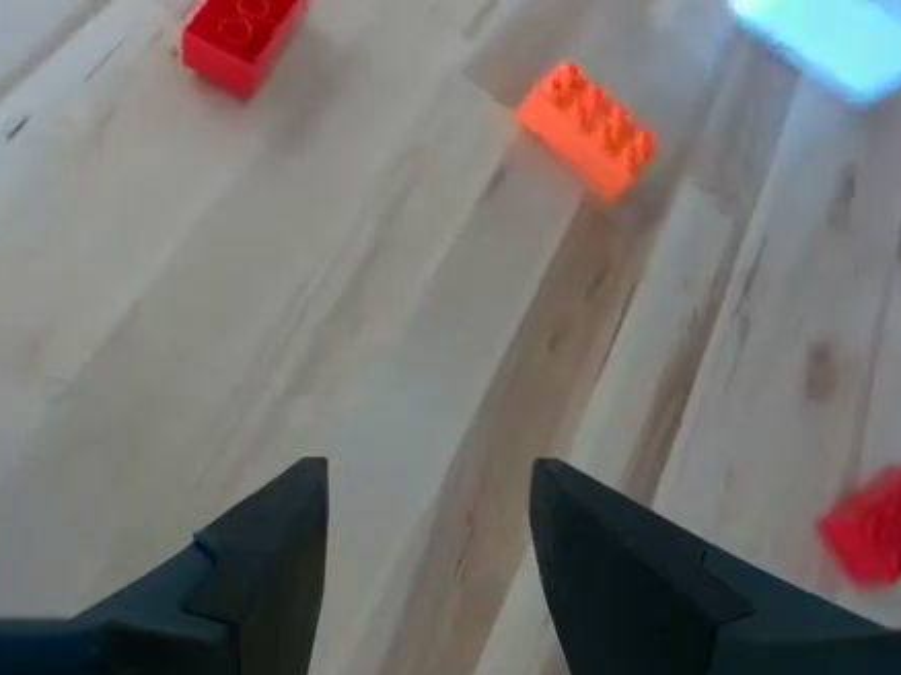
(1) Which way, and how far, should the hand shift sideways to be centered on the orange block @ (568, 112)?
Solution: right 7.8 centimeters
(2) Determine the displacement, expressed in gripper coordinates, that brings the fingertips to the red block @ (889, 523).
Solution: right 21.9 centimeters, down 10.8 centimeters and forward 16.1 centimeters
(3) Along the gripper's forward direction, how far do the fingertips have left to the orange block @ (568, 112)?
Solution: 24.1 centimeters
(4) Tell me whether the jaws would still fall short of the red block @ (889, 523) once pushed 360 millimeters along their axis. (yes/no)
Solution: no
